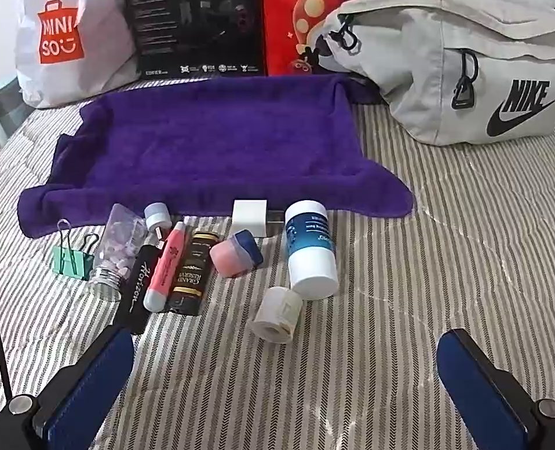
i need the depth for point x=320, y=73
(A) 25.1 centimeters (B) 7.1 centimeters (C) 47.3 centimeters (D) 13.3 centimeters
C
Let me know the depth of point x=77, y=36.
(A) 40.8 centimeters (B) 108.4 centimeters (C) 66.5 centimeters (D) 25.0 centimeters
A
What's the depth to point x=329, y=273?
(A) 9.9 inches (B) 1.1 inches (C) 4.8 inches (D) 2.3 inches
A
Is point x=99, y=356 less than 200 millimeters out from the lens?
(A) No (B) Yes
B
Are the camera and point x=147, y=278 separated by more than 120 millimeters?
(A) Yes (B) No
A
